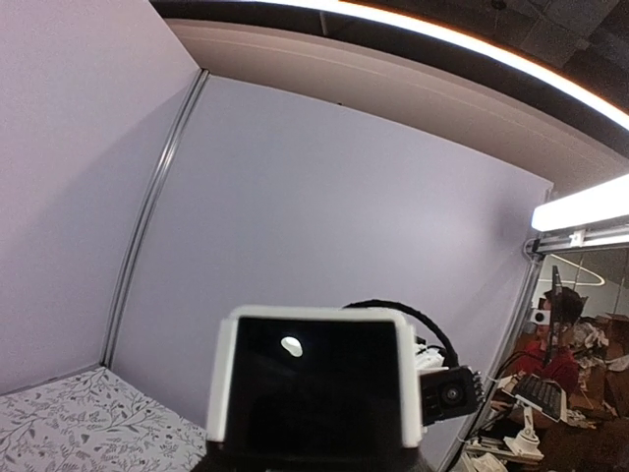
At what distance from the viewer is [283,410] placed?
0.211 ft

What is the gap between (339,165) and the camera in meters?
0.829

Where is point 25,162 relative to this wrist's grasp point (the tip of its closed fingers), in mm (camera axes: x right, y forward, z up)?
(-532, 363, 179)

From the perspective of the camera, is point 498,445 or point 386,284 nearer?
point 386,284

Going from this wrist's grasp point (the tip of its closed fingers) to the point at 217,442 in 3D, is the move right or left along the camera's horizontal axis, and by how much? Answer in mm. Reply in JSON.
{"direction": "left", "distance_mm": 20}

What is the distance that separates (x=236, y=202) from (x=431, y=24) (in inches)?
64.92

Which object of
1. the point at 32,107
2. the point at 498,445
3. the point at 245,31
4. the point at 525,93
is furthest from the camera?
the point at 245,31

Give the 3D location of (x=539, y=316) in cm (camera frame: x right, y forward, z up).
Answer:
(56.2, 68.1, -20.9)

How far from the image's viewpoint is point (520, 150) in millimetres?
2398

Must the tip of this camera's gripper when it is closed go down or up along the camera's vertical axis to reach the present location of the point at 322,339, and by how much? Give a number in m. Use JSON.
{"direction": "up", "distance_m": 0.028}

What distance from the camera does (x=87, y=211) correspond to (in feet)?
2.189

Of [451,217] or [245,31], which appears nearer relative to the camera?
[451,217]

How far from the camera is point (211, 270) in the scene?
84.6cm

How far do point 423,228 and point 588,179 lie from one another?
2.635m

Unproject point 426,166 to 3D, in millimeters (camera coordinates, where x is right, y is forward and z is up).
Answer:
(288, 800, 162)

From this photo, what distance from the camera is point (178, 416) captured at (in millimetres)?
749

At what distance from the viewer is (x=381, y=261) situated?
79.2 centimetres

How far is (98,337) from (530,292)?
3.883 feet

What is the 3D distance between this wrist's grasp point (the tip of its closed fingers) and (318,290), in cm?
71.8

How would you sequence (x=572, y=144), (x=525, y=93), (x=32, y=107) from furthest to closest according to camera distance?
(x=525, y=93) > (x=572, y=144) > (x=32, y=107)

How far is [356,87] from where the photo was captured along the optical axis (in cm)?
259.1

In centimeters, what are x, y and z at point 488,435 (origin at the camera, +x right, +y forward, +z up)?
(75.4, 110.9, -86.5)

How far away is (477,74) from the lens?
2262mm

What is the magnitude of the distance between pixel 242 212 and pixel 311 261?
0.217 metres

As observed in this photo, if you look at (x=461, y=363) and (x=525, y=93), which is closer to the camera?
(x=461, y=363)

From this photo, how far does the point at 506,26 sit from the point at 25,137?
2.687 m

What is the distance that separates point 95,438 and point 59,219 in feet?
1.567
